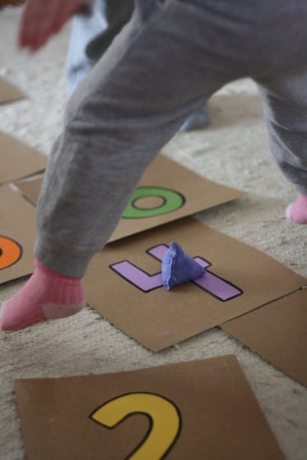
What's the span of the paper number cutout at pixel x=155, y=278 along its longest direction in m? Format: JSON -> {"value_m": 0.19}
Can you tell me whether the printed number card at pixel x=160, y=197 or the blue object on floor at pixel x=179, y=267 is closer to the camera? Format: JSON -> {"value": "blue object on floor"}
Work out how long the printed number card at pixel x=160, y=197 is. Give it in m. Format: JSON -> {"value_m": 0.34}
